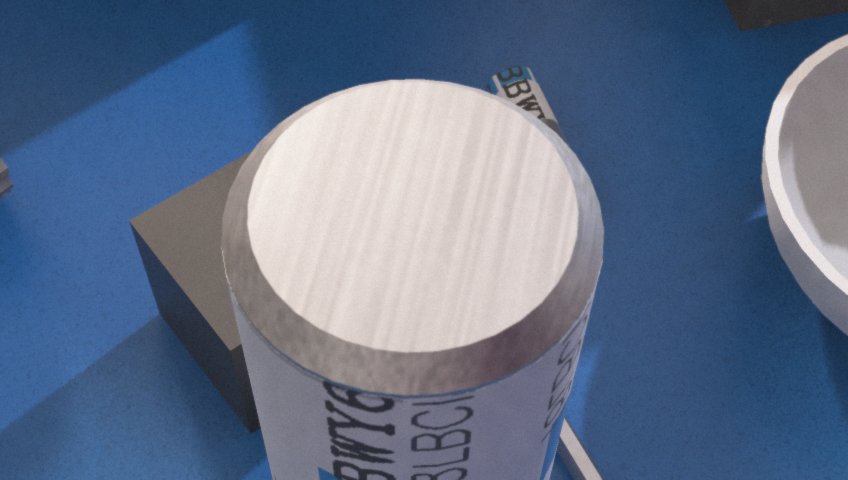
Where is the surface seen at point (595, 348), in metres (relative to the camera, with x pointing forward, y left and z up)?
(0.308, -0.043, -0.027)

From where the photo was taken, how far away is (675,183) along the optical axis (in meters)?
0.337

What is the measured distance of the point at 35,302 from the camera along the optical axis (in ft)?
1.028

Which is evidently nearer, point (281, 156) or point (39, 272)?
point (281, 156)

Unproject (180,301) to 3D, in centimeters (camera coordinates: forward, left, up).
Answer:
(27.8, 5.5, -1.4)

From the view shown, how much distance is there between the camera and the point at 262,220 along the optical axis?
0.166m

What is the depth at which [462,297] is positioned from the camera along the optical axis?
0.159 m

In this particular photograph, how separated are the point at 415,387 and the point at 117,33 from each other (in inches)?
9.54

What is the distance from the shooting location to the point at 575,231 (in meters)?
0.165

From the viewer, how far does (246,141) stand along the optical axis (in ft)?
1.126

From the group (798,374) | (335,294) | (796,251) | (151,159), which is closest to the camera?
(335,294)

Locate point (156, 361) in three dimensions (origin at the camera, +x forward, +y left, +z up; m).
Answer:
(0.304, 0.066, -0.030)

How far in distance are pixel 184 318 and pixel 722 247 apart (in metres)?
0.142

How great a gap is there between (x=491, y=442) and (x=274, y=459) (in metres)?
0.046

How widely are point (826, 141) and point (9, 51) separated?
23.3 cm

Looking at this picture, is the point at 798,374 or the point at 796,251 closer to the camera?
the point at 796,251

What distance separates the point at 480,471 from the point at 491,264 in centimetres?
3.6

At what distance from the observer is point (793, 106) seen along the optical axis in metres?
0.309

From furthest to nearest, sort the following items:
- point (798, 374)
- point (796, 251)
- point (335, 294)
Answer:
point (798, 374), point (796, 251), point (335, 294)

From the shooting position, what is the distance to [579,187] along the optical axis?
171 mm

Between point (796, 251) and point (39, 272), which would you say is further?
point (39, 272)

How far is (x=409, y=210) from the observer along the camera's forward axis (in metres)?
0.167

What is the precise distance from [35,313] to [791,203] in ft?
0.640
